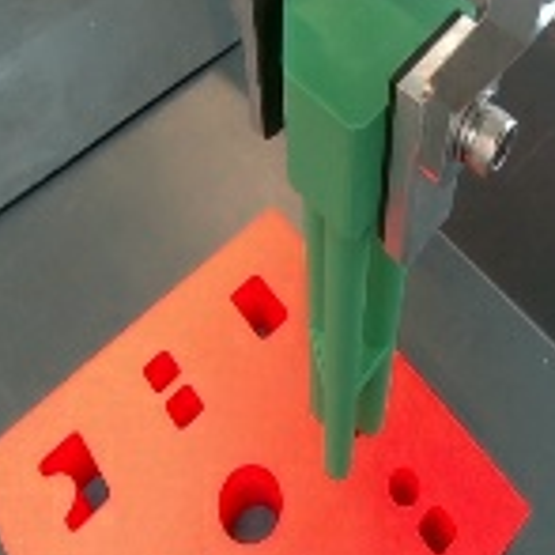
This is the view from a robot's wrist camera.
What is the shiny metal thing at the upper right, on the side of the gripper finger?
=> A bolt
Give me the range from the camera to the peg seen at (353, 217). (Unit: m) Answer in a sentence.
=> The range from the camera to the peg seen at (353, 217) is 0.129 meters.
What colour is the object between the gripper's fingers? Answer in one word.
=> Green
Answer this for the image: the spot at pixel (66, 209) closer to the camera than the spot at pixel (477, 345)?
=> No.
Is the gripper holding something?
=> Yes, it is.
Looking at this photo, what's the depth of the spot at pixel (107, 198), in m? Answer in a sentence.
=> The spot at pixel (107, 198) lies at roughly 0.507 meters from the camera.
